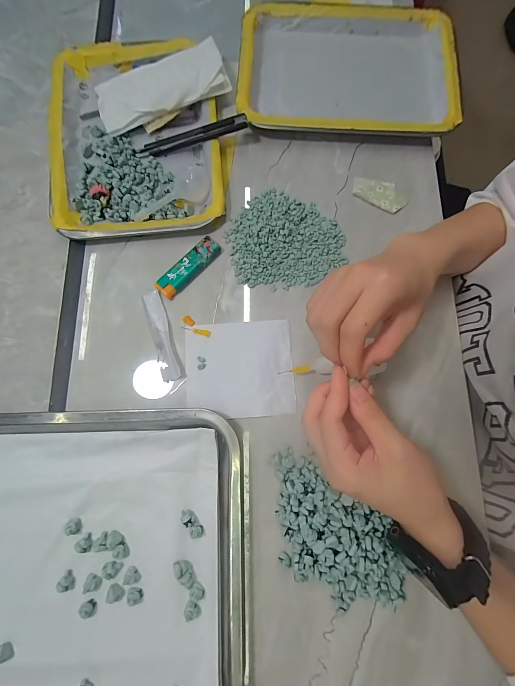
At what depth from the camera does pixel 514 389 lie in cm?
25.1

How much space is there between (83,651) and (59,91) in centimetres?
58.4

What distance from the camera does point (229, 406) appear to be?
0.30 meters

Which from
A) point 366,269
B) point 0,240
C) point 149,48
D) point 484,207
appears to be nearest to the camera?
point 366,269

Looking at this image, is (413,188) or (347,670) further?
(413,188)

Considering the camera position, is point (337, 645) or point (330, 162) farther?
point (330, 162)

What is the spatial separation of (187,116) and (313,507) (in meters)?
0.45

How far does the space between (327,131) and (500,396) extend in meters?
0.33

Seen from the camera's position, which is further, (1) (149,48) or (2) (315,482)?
(1) (149,48)

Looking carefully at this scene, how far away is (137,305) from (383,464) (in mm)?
273

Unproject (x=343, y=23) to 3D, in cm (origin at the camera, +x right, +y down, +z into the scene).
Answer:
(11.5, -42.8, 40.6)

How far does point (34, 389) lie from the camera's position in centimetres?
31.0

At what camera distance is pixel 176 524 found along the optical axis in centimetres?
28.0

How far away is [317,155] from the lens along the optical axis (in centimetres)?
37.3

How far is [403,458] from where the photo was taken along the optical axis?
0.20 metres

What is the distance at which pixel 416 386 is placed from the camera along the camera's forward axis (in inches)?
12.38

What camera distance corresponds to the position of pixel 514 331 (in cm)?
25.4

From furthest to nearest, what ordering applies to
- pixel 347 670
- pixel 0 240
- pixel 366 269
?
1. pixel 0 240
2. pixel 347 670
3. pixel 366 269

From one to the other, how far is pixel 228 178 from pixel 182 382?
24.7cm

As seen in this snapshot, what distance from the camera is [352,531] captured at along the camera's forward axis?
0.842 ft

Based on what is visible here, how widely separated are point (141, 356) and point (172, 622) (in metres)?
0.24

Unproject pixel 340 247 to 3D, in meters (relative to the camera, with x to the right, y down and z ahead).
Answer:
(0.092, -0.106, 0.338)

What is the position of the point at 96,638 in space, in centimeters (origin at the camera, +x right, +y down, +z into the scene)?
(-14.0, 25.7, 26.3)
